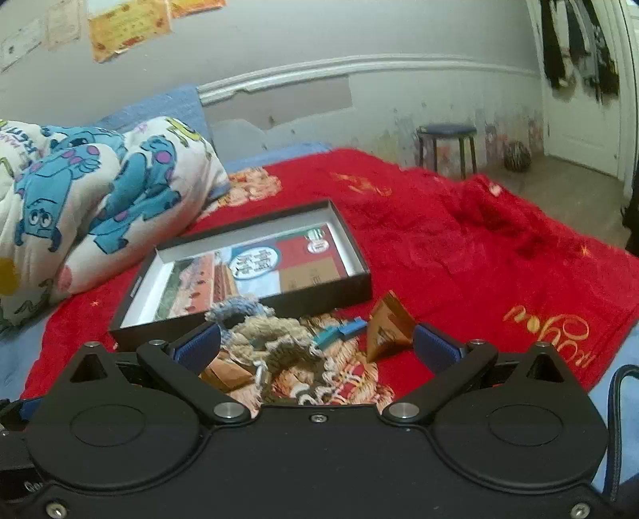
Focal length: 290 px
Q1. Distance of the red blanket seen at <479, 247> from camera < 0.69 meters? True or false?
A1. true

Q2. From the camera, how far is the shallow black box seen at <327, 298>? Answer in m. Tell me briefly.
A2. Approximately 0.304 meters.

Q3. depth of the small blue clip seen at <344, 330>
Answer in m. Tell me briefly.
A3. That's 0.274 meters.

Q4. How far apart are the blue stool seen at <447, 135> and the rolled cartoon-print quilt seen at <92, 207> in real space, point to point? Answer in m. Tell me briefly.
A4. 1.328 meters or so.

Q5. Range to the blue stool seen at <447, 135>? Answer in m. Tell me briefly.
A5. Approximately 1.179 meters.

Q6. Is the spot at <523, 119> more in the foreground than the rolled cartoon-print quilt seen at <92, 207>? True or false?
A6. false

